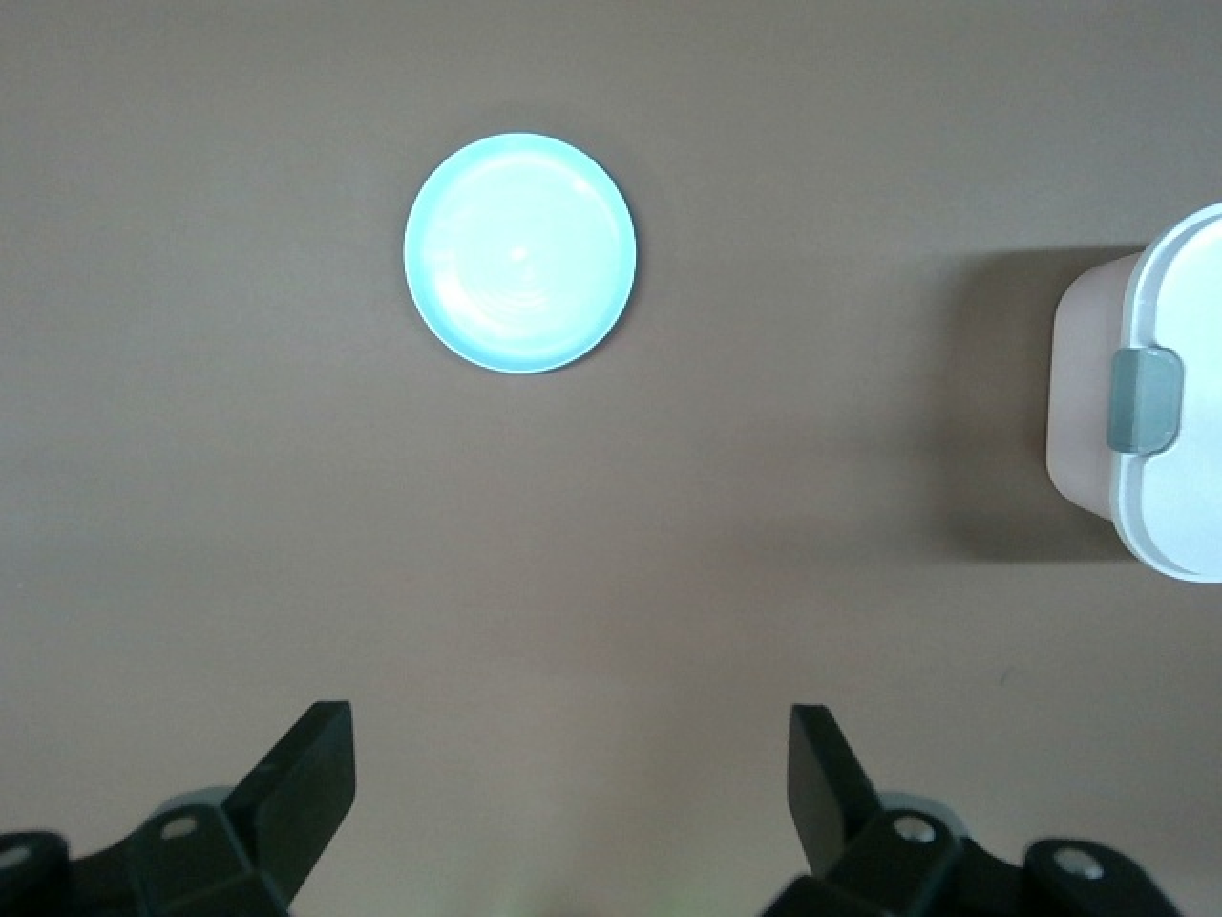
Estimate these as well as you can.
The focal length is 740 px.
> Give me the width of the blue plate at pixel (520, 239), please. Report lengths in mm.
184 mm
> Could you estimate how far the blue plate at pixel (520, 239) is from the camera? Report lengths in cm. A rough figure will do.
60 cm
